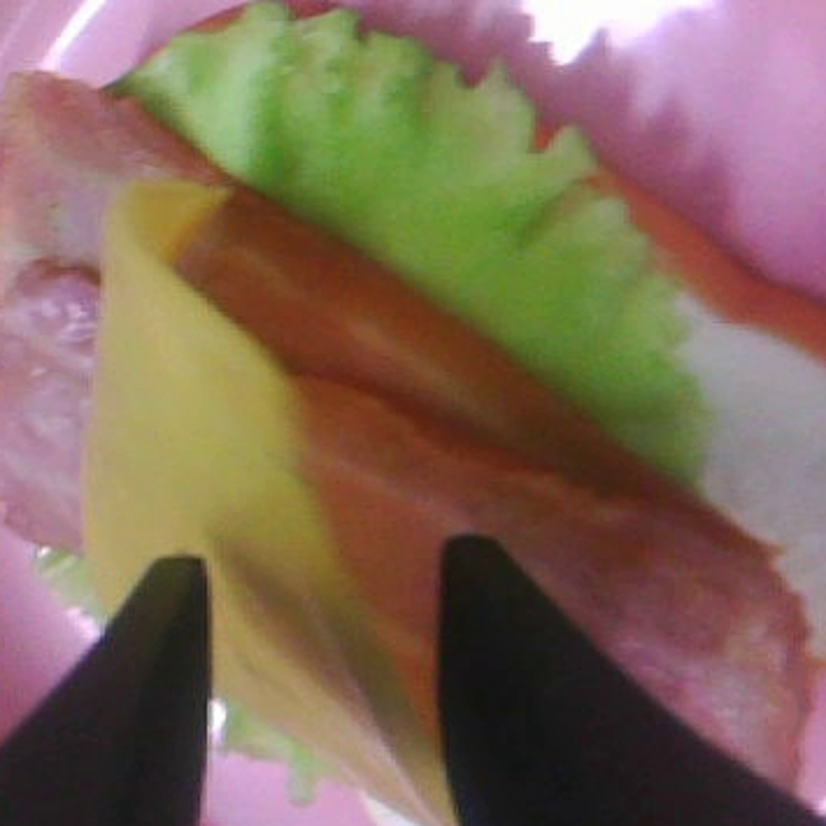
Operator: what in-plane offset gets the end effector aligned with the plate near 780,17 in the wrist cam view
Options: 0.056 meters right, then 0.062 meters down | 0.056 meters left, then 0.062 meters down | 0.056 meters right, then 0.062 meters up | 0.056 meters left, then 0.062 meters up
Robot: 0.056 meters right, then 0.062 meters up
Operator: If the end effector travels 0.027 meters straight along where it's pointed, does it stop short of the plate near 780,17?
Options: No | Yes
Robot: Yes
